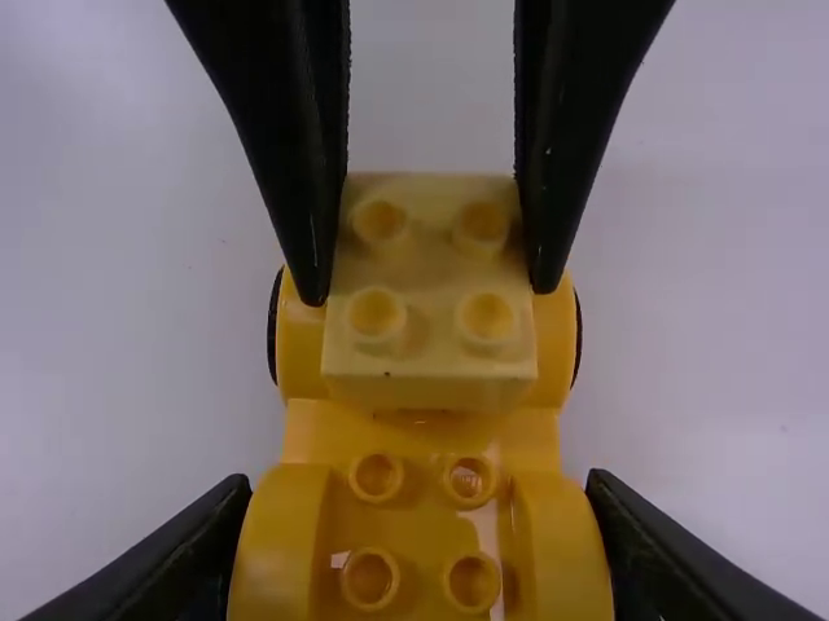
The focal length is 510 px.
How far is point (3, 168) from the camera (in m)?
0.140
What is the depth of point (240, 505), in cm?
8.7
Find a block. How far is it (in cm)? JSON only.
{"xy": [430, 329], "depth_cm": 7.9}
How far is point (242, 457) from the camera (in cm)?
10.9
